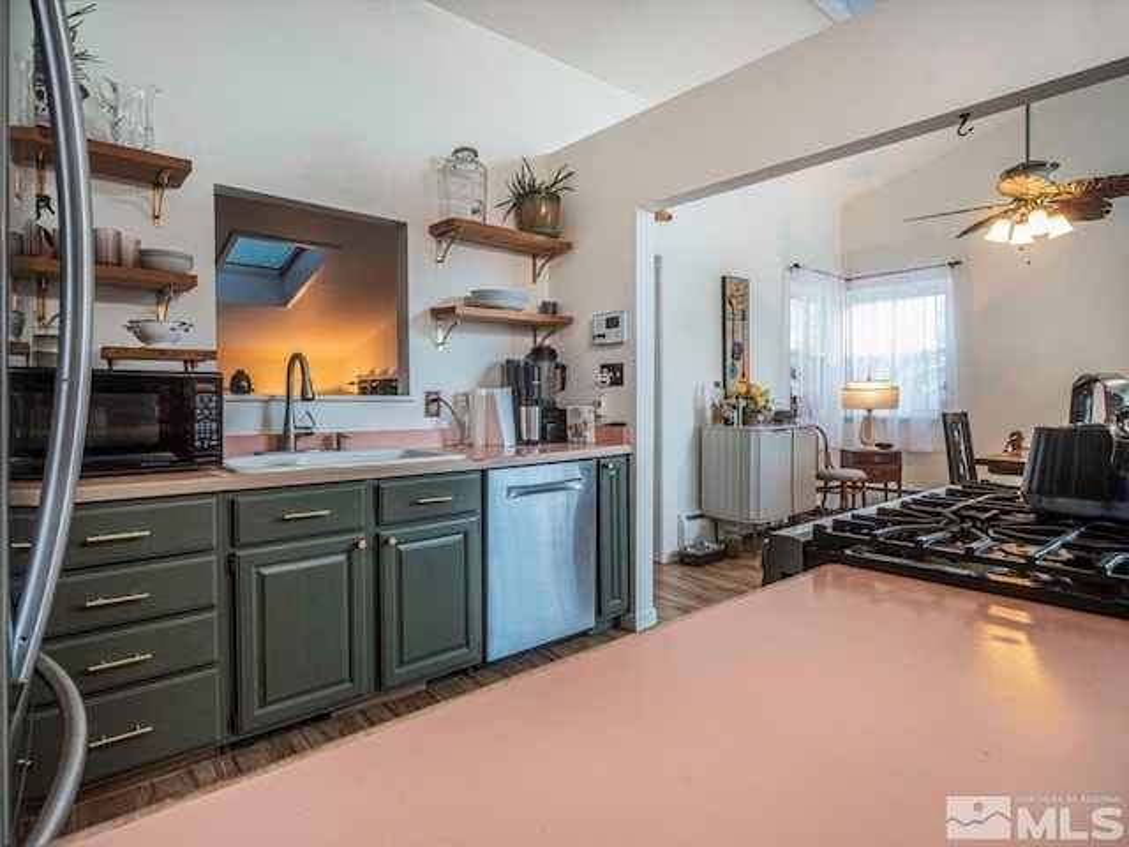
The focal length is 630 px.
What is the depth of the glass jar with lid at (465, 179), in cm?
303.1
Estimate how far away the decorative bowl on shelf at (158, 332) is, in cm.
207.8
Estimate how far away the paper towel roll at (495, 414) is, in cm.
299.2
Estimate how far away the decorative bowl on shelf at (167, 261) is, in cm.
210.4
